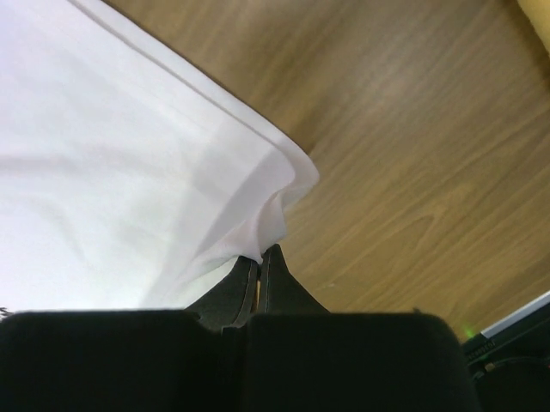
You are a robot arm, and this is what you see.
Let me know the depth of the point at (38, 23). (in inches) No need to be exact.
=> The distance from the camera to the point at (38, 23) is 6 in.
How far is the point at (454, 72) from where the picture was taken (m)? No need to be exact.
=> The point at (454, 72) is at a depth of 0.17 m.
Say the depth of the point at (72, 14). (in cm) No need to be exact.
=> In this image, the depth of the point at (72, 14) is roughly 16 cm.
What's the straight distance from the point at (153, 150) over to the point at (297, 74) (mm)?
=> The distance separating the point at (153, 150) and the point at (297, 74) is roughly 92 mm.
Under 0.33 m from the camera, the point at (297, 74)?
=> yes
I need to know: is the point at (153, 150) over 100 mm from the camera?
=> yes
